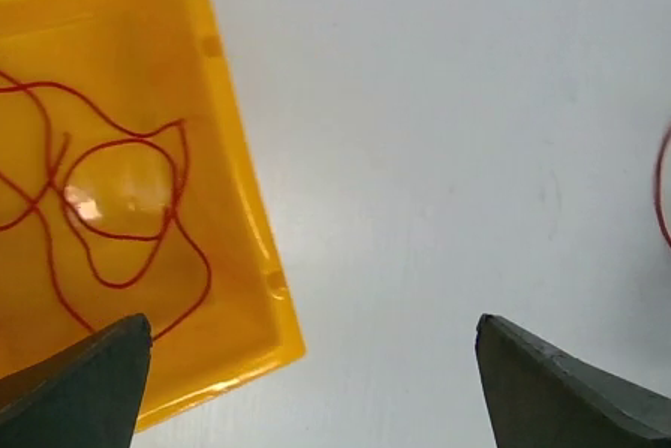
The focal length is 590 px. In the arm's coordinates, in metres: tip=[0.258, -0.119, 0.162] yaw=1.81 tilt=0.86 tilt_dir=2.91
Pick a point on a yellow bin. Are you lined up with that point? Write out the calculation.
Yellow bin: pixel (42, 164)
Where the gripper would land if lowered straight down: (161, 261)
Error right in the image ≈ -0.050 m
Error up in the image ≈ 0.046 m
Image right, in the arm's axes = (cos(yaw), sin(yaw)) = (cos(1.81), sin(1.81)) = (-0.237, 0.972)
Image up, in the arm's axes = (-sin(yaw), cos(yaw)) = (-0.972, -0.237)
Move = error right × image right + error up × image up = -0.050 × (-0.237, 0.972) + 0.046 × (-0.972, -0.237) = (-0.033, -0.060) m
Target = tip + move = (0.258, -0.119) + (-0.033, -0.060) = (0.225, -0.179) m
Length of the move = √((-0.033)² + (-0.060)²) = 0.068 m
Lined up (within 0.02 m)? 0.068 ≥ 0.02, so no
